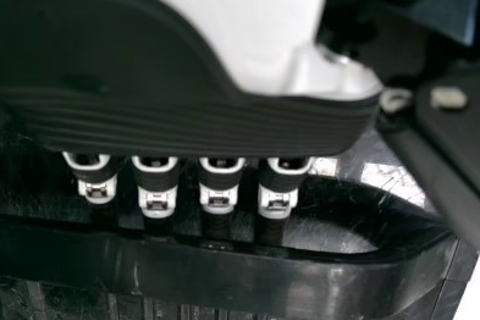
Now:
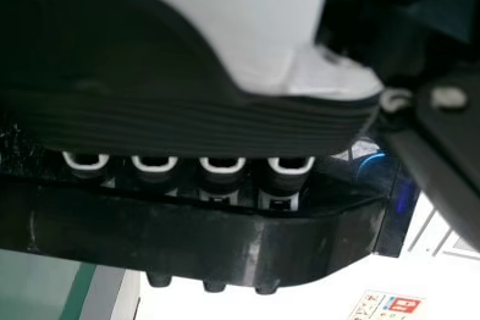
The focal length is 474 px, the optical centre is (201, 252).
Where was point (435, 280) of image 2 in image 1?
out of view
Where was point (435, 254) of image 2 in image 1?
out of view
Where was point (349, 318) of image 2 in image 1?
out of view
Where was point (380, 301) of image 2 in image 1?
out of view
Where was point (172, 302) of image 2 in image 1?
out of view
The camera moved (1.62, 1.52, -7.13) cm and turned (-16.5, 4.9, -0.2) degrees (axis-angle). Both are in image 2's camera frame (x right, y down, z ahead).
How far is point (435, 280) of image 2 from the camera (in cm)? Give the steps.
Match in image 1: out of view, so can't triangulate
Depth ≈ 85.3 cm
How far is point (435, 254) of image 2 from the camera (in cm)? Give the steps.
Match in image 1: out of view, so can't triangulate
Depth ≈ 75.7 cm
